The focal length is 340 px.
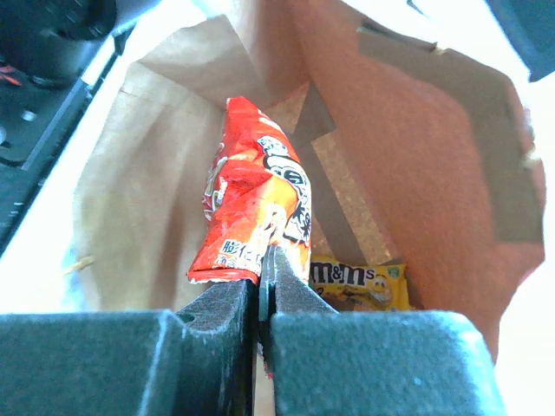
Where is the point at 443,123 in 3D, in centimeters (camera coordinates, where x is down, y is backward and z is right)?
(-5.5, -21.6, 10.5)

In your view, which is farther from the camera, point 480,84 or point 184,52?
point 184,52

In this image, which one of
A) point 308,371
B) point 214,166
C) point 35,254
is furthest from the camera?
point 35,254

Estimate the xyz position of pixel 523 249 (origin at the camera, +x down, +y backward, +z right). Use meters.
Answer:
(0.022, -0.192, 0.139)

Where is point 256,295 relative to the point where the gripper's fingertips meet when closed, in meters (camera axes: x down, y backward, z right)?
(0.008, 0.044, 0.000)

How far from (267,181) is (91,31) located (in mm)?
170

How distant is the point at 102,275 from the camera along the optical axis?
0.254 metres

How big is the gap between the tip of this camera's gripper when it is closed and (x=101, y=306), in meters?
0.163

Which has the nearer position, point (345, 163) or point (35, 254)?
point (35, 254)

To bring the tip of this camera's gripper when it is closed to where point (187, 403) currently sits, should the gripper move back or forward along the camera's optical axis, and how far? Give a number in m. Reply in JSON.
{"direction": "back", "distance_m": 0.110}

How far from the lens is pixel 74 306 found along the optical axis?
233mm

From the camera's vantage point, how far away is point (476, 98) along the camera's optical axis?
7.18 inches

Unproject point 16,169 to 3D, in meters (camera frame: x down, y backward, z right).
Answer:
(-0.028, -0.237, -0.185)

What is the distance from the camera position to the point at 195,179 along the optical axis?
1.079ft

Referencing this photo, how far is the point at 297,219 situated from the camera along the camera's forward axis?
14.8 centimetres

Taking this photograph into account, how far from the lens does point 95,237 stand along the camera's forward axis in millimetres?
261

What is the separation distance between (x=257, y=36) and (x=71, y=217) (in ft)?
0.675

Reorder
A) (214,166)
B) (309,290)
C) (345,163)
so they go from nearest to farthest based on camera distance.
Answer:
(309,290) → (214,166) → (345,163)

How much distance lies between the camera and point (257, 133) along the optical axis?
0.166 meters

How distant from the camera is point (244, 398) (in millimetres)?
75

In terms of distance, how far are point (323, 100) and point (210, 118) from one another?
14.3 cm

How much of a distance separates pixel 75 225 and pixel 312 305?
235mm

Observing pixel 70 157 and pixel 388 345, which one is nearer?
pixel 388 345

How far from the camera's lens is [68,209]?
0.833 ft

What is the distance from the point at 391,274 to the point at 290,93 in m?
0.244

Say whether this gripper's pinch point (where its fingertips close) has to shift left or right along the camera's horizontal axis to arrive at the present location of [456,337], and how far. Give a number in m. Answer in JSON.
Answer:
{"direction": "right", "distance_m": 0.024}

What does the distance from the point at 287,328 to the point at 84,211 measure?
273 mm
